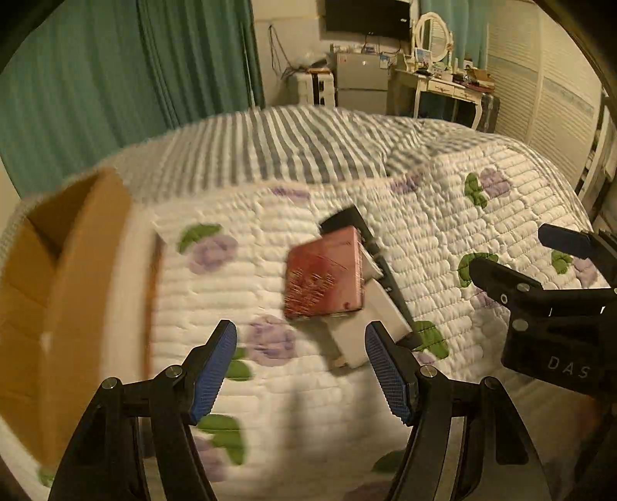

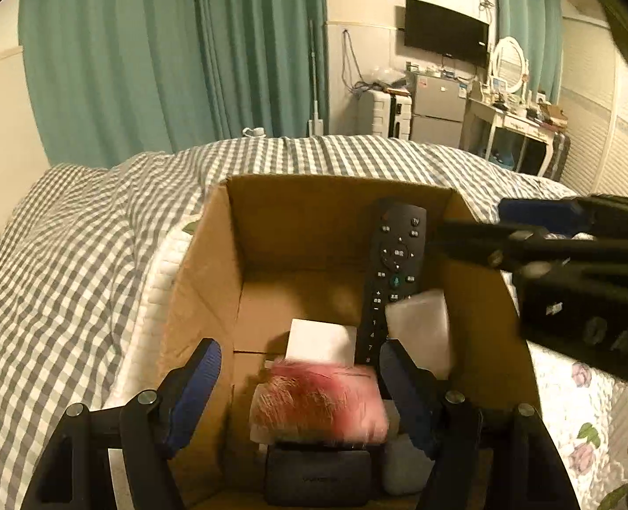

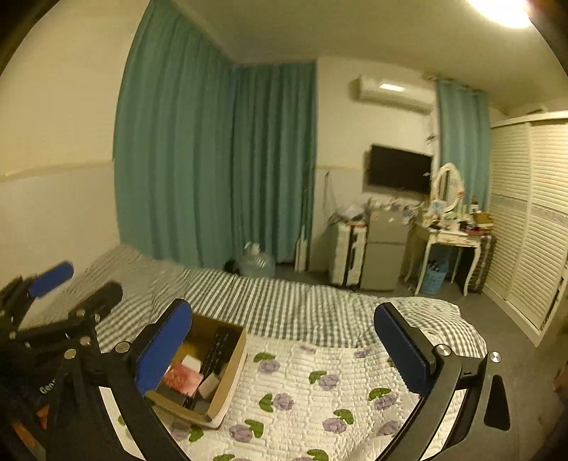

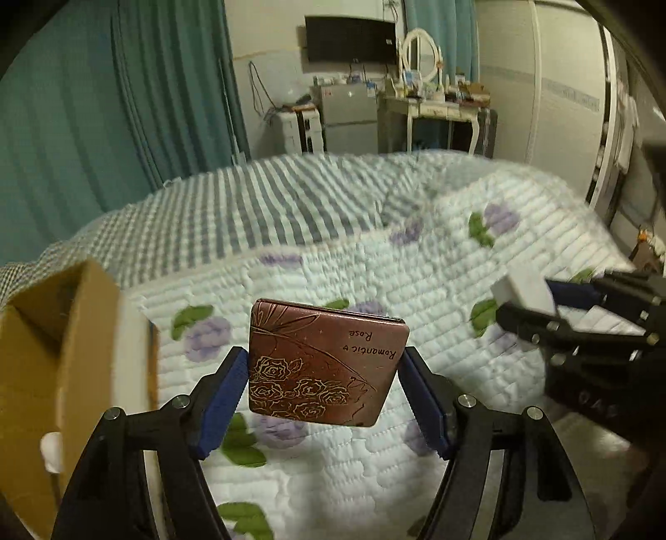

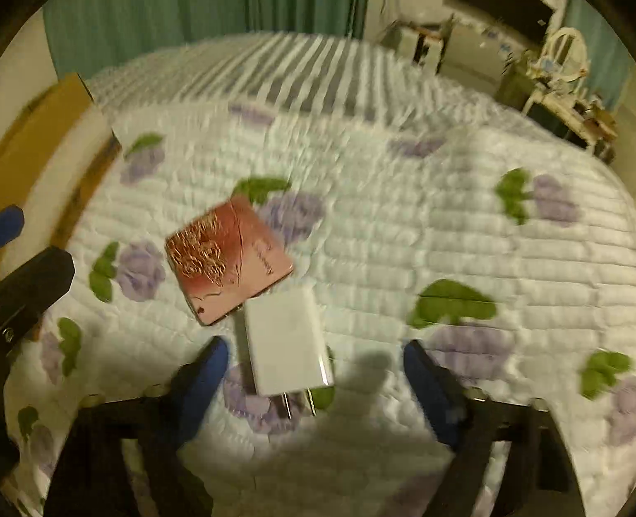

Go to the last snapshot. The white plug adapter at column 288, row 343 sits 5 in from the camera.
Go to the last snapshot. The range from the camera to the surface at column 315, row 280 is 6 in.
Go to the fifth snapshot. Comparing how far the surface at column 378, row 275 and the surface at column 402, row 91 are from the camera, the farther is the surface at column 402, row 91.
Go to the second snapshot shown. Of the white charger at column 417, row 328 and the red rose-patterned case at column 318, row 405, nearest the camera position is the red rose-patterned case.
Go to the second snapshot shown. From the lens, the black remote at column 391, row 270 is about 7 in away.
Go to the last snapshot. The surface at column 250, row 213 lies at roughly 7 in from the camera.
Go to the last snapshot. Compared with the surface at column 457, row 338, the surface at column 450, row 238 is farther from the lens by 1 in.
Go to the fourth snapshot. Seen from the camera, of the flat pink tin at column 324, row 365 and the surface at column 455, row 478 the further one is the flat pink tin at column 324, row 365.
